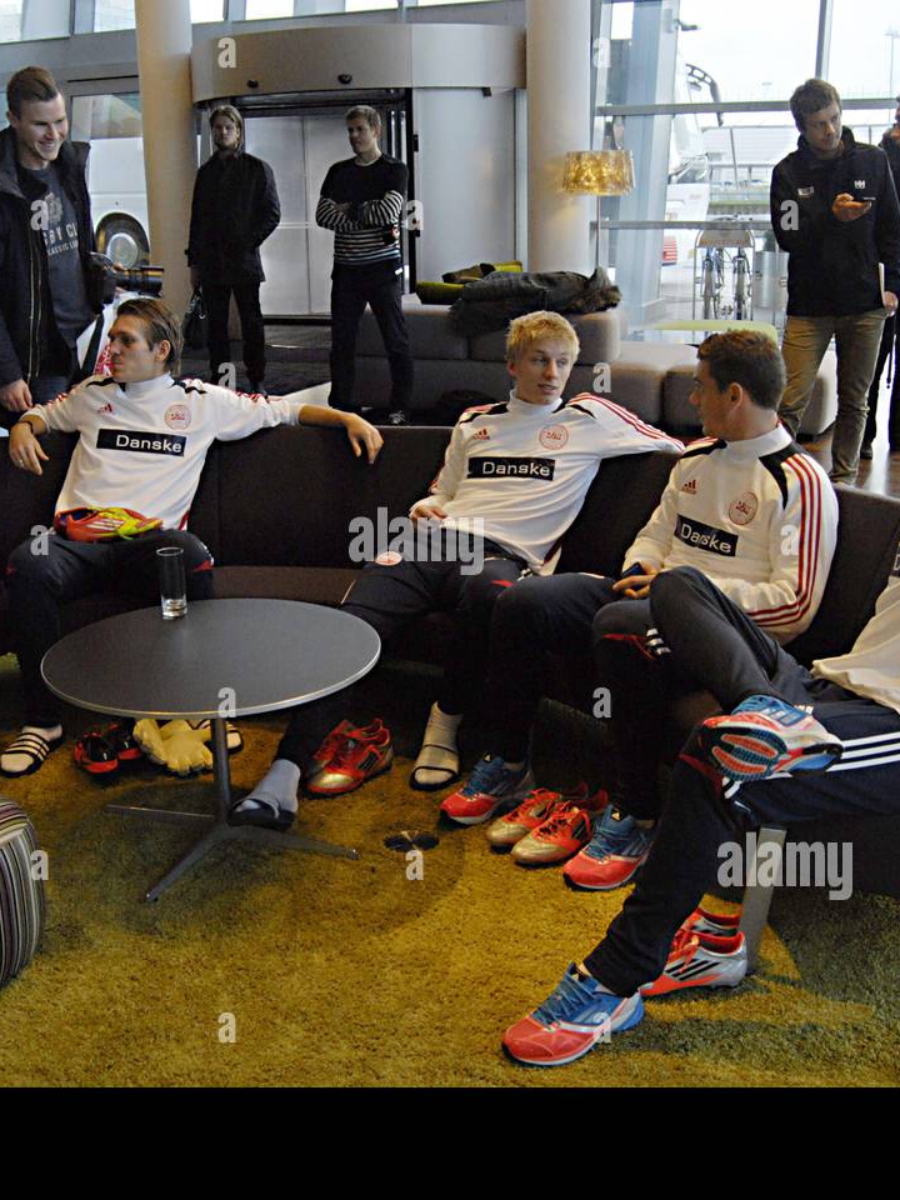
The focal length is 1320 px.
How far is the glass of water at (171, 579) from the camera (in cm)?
307.0
